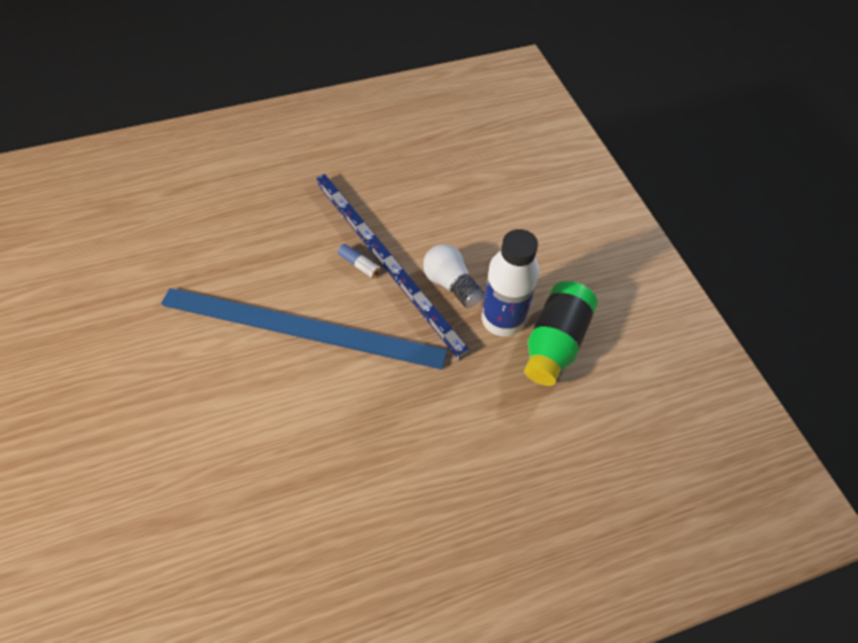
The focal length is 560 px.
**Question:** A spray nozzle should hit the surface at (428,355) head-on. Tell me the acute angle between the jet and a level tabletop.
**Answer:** 89 deg.

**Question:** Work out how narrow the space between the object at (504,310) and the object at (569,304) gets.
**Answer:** 1.1 centimetres.

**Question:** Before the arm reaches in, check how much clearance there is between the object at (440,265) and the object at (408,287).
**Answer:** 1.4 centimetres.

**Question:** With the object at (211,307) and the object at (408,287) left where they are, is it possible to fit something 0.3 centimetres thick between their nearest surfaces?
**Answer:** Yep.

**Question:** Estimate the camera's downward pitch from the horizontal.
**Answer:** 60 deg.

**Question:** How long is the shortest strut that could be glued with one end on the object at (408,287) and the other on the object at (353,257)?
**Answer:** 0.6 centimetres.

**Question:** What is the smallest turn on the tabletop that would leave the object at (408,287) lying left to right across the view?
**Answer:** 55 deg.

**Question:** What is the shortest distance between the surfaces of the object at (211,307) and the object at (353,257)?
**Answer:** 6.4 centimetres.

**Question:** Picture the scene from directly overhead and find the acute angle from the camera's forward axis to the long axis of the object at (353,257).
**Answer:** 51 deg.

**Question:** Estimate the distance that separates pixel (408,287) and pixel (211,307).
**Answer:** 20.2 centimetres.

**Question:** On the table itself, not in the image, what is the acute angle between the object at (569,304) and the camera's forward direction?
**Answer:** 26 deg.

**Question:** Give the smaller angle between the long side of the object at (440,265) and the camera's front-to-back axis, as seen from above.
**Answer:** 36 deg.

